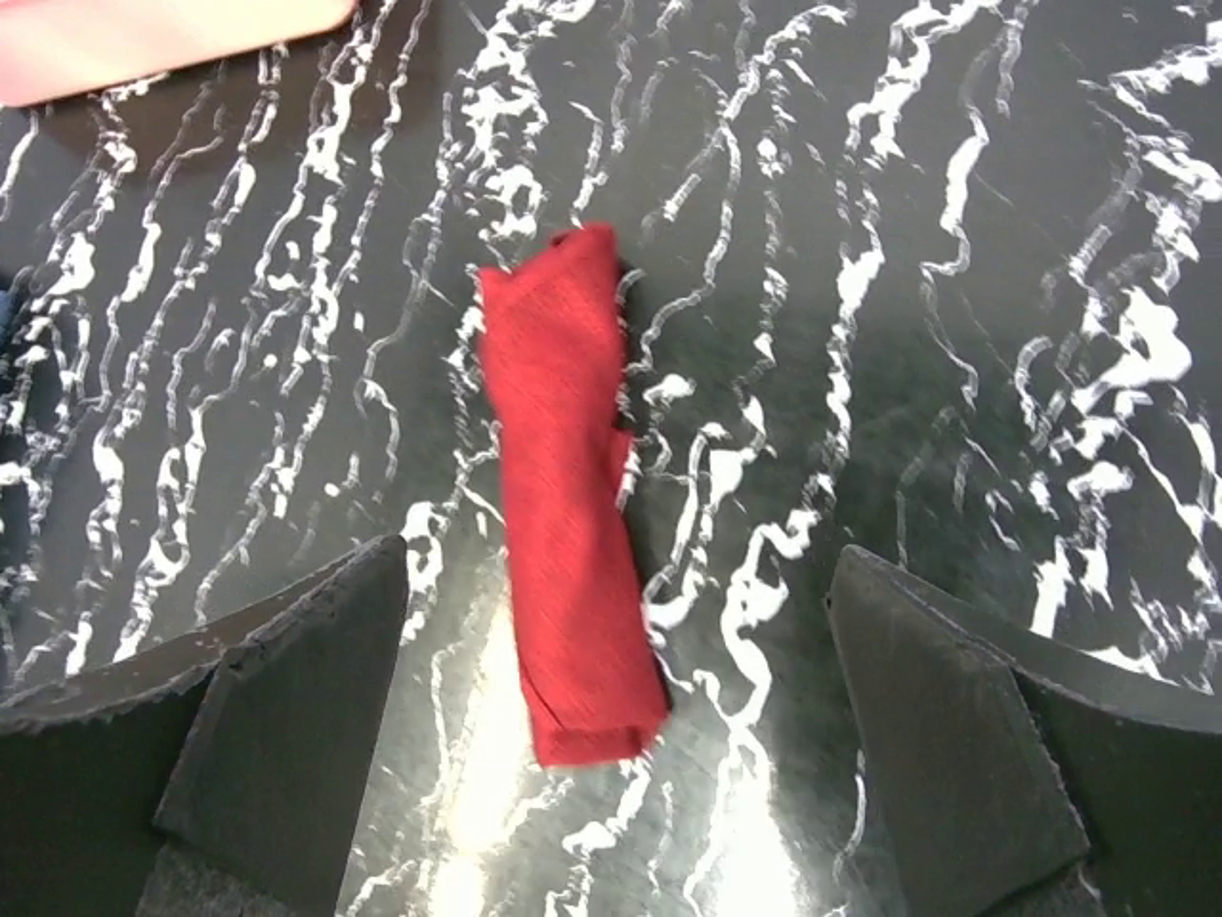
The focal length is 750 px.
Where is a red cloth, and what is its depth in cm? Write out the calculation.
Position in the image: (554, 339)
Edges: (543, 252), (598, 761)
Size in the image = sqrt((598 - 543)**2 + (761 - 252)**2) = 512 px
Real size ~ 22.8 cm
Depth = focal length * real size / size in the image = 750 * 22.8 / 512 = 33.4 cm
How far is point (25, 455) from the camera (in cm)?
46.0
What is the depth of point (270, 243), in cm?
44.3
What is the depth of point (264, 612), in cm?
10.8
